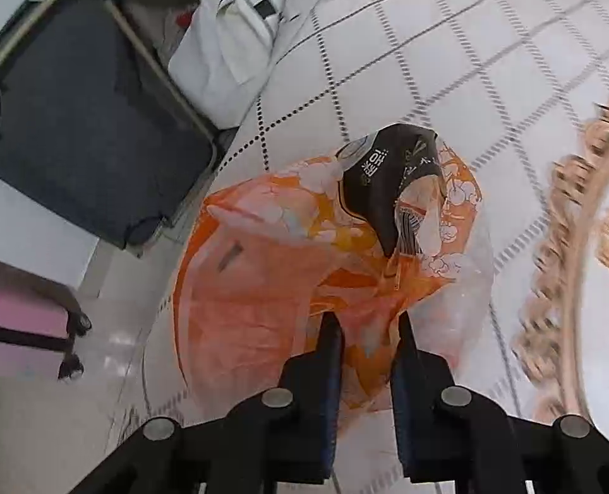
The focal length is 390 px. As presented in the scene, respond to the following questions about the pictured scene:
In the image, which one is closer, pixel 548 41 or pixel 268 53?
pixel 548 41

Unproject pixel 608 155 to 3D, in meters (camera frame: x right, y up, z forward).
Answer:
(0.222, 0.066, 0.217)

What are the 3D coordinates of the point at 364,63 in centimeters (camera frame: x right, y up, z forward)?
(4.4, 14.4, 27.8)

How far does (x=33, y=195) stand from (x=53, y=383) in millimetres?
703

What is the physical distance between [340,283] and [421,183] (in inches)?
1.69

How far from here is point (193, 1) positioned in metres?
0.766

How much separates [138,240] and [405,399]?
3.581 ft

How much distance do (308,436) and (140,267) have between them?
3.768 ft

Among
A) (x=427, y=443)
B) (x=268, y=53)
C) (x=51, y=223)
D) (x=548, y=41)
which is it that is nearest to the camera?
(x=427, y=443)

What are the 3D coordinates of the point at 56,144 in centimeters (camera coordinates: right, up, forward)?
(-53.8, 20.2, 68.7)

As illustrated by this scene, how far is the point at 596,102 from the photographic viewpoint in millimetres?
230

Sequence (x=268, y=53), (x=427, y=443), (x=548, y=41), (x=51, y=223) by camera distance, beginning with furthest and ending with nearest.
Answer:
(x=51, y=223)
(x=268, y=53)
(x=548, y=41)
(x=427, y=443)

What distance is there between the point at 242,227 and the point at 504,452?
10.8 centimetres

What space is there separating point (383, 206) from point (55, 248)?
1073 millimetres

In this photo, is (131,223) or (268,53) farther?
(131,223)

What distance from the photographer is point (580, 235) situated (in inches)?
8.21

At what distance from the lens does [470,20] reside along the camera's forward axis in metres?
0.274

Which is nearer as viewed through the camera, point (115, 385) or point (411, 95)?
point (411, 95)

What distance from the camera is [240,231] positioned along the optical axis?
13.6 centimetres

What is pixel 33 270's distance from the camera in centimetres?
86.5

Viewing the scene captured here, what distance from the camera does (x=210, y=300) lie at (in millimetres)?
131

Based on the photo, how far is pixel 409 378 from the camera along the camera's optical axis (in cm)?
8.3

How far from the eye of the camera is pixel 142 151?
2.926 feet
